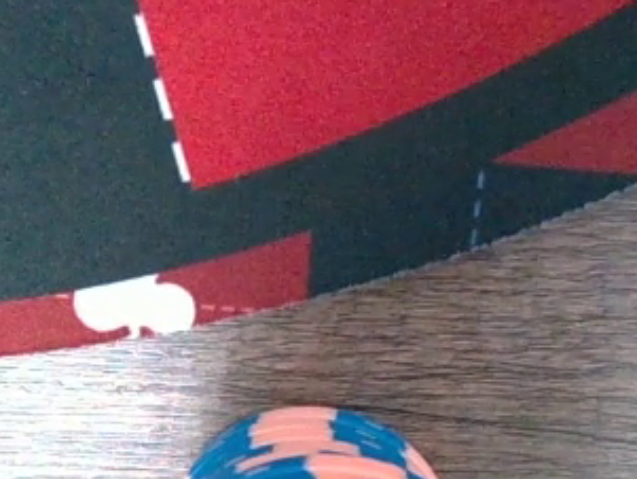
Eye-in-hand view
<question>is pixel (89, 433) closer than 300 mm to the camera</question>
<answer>Yep.</answer>
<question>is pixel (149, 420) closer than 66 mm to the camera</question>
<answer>Nope.</answer>
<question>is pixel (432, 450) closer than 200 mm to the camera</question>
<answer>Yep.</answer>
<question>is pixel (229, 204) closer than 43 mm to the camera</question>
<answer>Nope.</answer>
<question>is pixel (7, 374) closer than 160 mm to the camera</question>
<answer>Yep.</answer>
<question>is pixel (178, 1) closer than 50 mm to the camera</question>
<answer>Nope.</answer>
